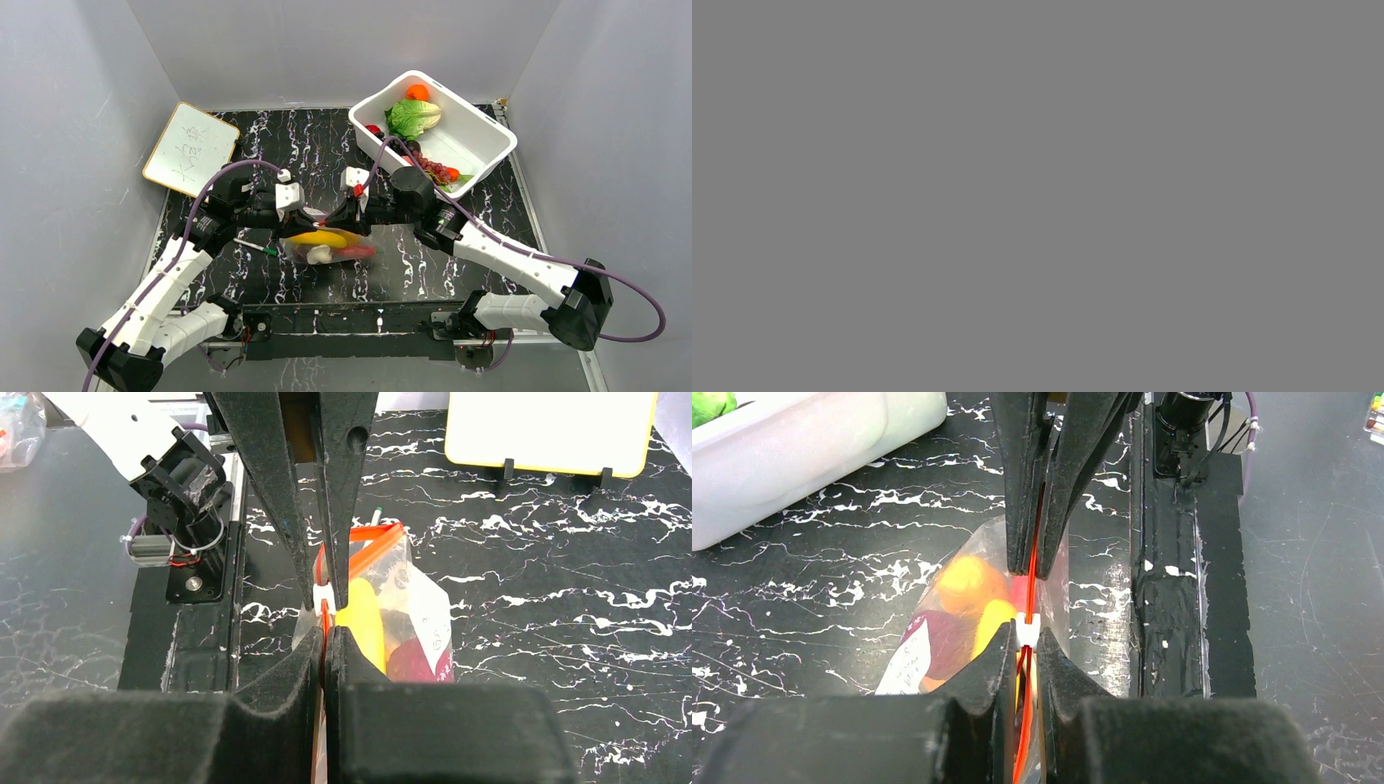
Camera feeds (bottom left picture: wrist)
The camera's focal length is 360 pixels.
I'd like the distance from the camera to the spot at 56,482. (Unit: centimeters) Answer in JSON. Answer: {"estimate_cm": 52.8}
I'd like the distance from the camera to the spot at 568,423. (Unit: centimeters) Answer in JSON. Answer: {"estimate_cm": 51.2}
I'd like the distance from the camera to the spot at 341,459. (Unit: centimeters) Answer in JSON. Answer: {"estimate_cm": 12.9}
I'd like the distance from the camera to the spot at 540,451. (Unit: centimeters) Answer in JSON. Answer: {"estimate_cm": 51.7}
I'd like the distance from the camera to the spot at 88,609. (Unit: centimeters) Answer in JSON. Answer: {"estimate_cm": 43.2}
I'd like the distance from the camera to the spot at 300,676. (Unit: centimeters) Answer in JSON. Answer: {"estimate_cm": 8.9}
